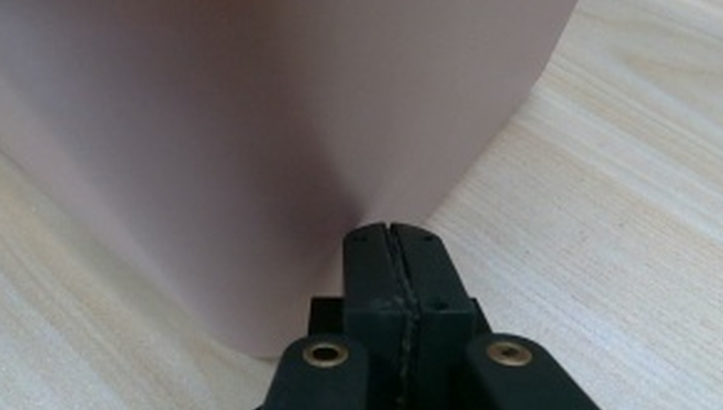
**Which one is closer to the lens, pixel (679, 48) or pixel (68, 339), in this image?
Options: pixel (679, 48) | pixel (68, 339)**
pixel (68, 339)

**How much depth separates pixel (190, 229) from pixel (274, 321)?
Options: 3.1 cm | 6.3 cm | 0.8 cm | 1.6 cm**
3.1 cm

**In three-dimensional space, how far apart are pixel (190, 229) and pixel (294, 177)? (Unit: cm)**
1.8 cm

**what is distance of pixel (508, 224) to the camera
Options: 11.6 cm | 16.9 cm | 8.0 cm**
16.9 cm

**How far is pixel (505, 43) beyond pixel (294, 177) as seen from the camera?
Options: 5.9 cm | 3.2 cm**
5.9 cm

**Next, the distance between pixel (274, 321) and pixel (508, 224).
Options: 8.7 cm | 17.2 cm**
8.7 cm

